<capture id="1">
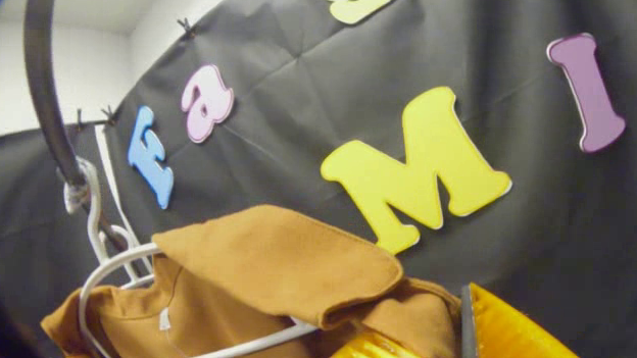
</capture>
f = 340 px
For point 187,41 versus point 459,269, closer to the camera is point 459,269.
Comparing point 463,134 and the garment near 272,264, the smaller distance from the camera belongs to the garment near 272,264.
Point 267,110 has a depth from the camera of 78.4 cm.
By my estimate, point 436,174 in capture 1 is 64.6 cm from the camera.
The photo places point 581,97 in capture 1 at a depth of 50.8 cm.
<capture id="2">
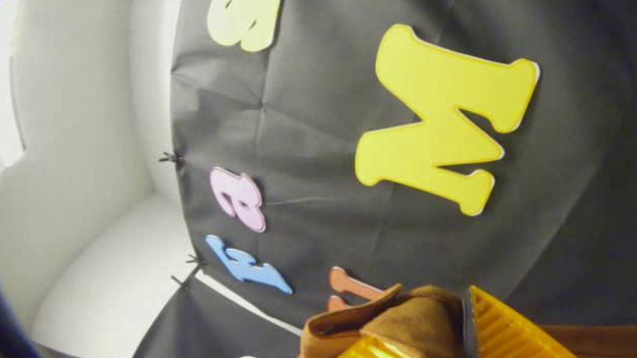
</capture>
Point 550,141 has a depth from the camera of 45.8 cm.
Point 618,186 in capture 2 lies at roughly 43.2 cm from the camera.
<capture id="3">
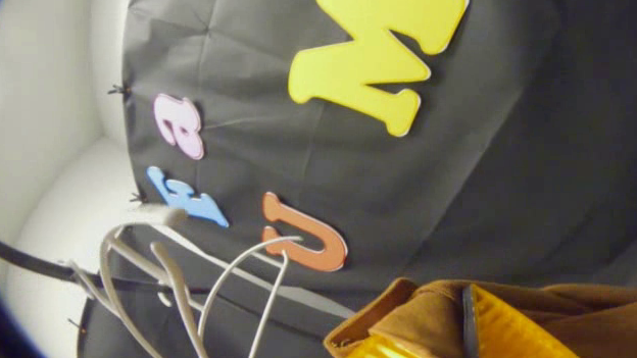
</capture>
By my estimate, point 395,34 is 54.1 cm from the camera.
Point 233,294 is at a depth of 104.5 cm.
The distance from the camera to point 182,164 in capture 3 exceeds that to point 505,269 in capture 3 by 16.0 cm.
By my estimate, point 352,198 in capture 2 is 69.4 cm from the camera.
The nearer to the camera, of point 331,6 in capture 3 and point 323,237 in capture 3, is point 331,6 in capture 3.
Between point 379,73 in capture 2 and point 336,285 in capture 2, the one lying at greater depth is point 336,285 in capture 2.
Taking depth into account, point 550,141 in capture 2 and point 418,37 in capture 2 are 32.0 cm apart.
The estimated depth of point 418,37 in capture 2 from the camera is 50.2 cm.
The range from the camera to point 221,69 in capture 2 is 81.8 cm.
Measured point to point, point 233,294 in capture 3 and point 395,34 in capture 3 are 99.7 cm apart.
